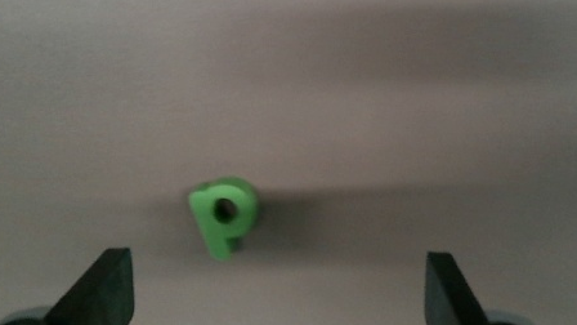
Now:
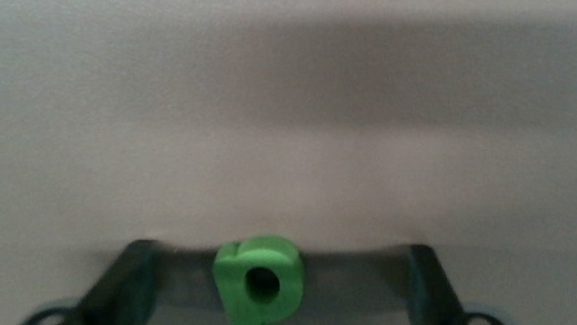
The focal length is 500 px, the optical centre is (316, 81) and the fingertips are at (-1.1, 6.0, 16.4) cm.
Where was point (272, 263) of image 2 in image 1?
[232, 195]
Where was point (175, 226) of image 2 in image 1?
[163, 172]
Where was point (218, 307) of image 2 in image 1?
[197, 230]
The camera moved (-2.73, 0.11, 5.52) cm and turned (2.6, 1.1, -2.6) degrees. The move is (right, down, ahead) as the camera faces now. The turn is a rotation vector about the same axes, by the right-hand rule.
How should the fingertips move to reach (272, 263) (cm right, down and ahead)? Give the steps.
In image 1: (232, 195)
Lens distortion: small
With the camera's turn undone = (232, 195) rotated by (-2.6, -1.1, 2.6) degrees = (215, 215)
Parallax in x = 215 − 272 = -57 px
Pixels from centre = 215 − 316 = -101 px
Depth = (focal length × move right − pixels from centre × move ahead) ÷ parallax = (500 × (-2.73) − (-101) × 5.52) ÷ (-57) = (-1365 − (-557.52)) ÷ (-57) = -807.48 ÷ (-57) = 14.2 cm
Right of the camera = (x − centre x) × depth ÷ focal length = (272 − 316) × 14.2 ÷ 500 = -1.2 cm
Down from the camera = (y − centre y) × depth ÷ focal length = (263 − 81) × 14.2 ÷ 500 = 5.2 cm
Offset = (right, down, depth) − fingertips = (-1.2, 5.2, 14.2) − (-1.1, 6.0, 16.4) = (-0.1, -0.8, -2.2) cm
Between the fingers? maybe
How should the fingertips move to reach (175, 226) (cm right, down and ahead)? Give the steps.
In image 1: (163, 172)
Lens distortion: small
With the camera's turn undone = (163, 172) rotated by (-2.6, -1.1, 2.6) degrees = (146, 189)
Parallax in y = 189 − 226 = -37 px
Pixels from centre = 189 − 81 = 108 px
Depth = (focal length × move down − pixels from centre × move ahead) ÷ parallax = (500 × 0.11 − 108 × 5.52) ÷ (-37) = (55 − 596.16) ÷ (-37) = -541.16 ÷ (-37) = 14.6 cm
Right of the camera = (x − centre x) × depth ÷ focal length = (175 − 316) × 14.6 ÷ 500 = -4.1 cm
Down from the camera = (y − centre y) × depth ÷ focal length = (226 − 81) × 14.6 ÷ 500 = 4.2 cm
Offset = (right, down, depth) − fingertips = (-4.1, 4.2, 14.6) − (-1.1, 6.0, 16.4) = (-3.0, -1.8, -1.8) cm
Between the fingers? no
